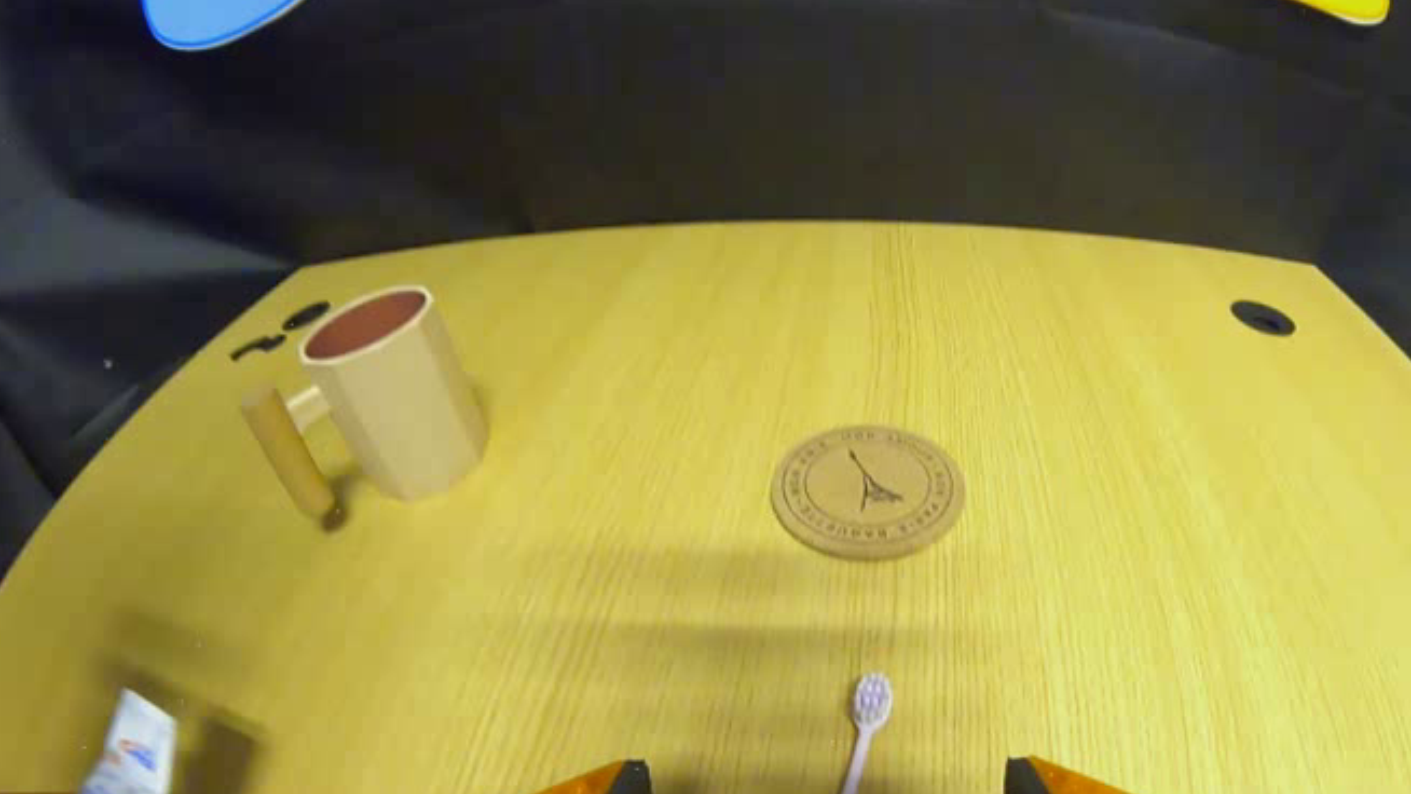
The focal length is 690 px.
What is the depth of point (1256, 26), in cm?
33.0
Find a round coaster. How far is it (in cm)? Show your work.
Pixel: (866, 482)
Edges: (773, 491), (963, 491)
Size in the image = 963 - 773 = 190 px
Actual size: about 9.5 cm
Distance = focal length * actual size / size in the image = 690 * 9.5 / 190 = 34.5 cm
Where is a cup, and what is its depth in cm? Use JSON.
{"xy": [387, 378], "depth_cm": 30.2}
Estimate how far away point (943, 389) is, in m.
0.402
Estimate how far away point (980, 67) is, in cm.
42.1
